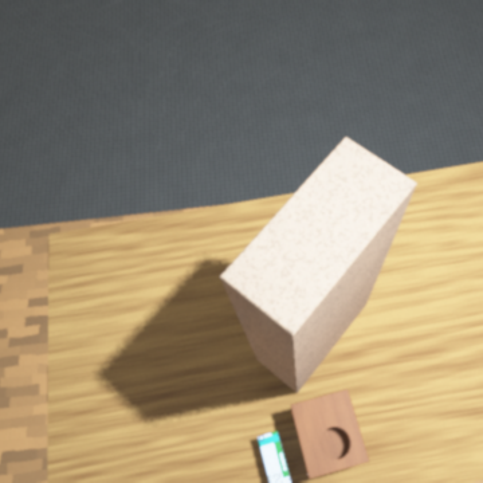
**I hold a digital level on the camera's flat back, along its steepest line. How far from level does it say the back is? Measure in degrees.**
23

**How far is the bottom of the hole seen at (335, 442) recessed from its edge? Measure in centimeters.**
1.6

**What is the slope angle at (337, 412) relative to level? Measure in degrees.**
0

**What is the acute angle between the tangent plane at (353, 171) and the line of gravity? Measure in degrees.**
90

